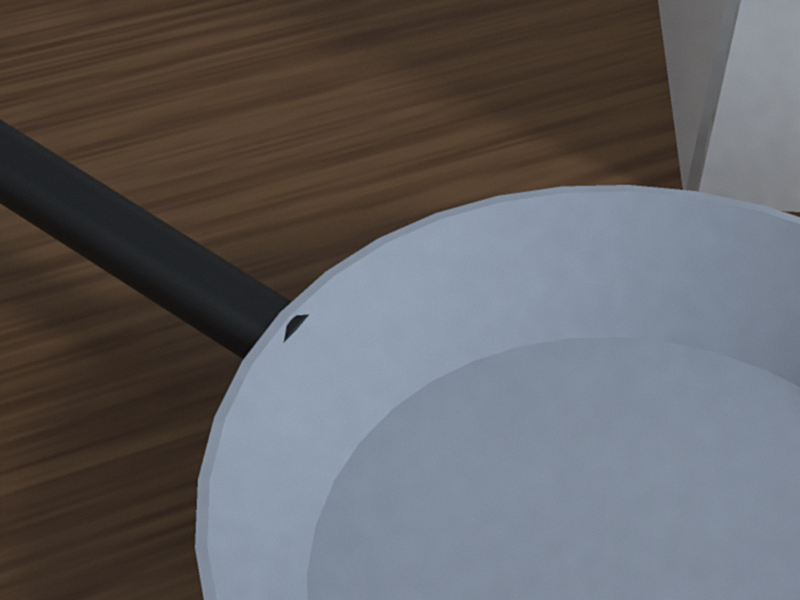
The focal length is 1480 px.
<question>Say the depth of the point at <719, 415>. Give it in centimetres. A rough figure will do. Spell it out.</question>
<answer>Forty-five centimetres</answer>
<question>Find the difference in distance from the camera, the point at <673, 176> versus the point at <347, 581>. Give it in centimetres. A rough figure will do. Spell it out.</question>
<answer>Thirteen centimetres</answer>
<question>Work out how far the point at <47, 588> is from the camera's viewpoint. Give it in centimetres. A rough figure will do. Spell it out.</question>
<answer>Forty-one centimetres</answer>
